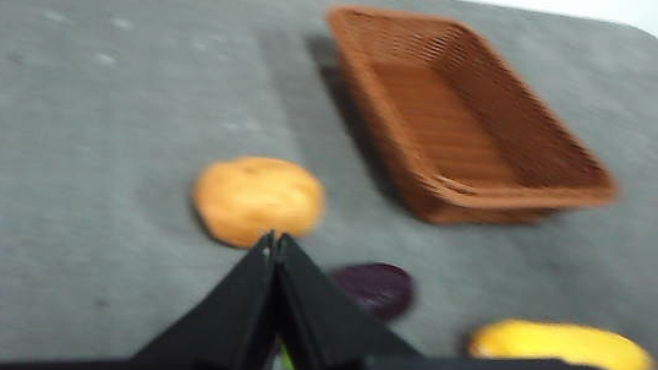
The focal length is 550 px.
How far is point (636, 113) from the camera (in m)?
0.743
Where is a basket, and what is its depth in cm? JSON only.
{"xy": [475, 150], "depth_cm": 56.2}
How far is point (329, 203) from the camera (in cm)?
44.7
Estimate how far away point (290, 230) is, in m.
0.374
